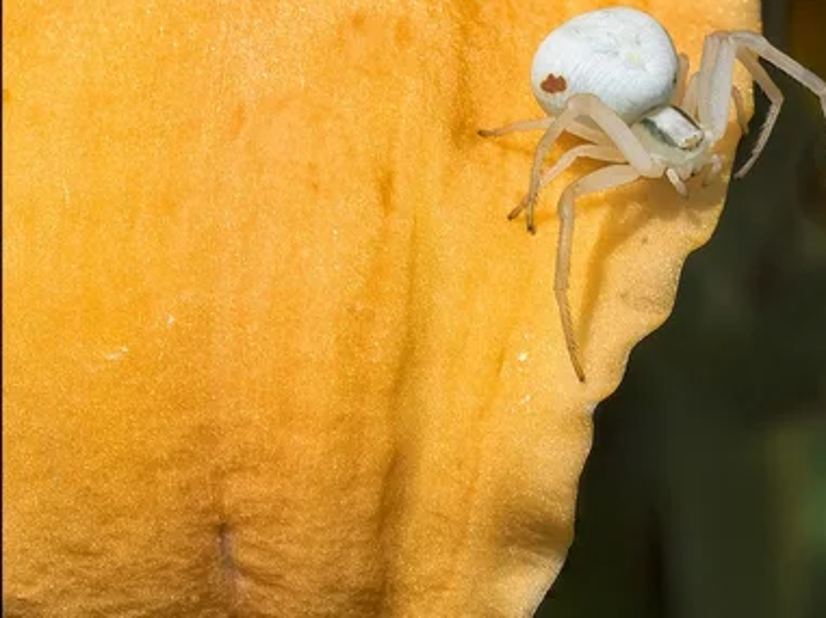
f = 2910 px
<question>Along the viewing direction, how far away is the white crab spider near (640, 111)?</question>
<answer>It's 12.5cm away.</answer>
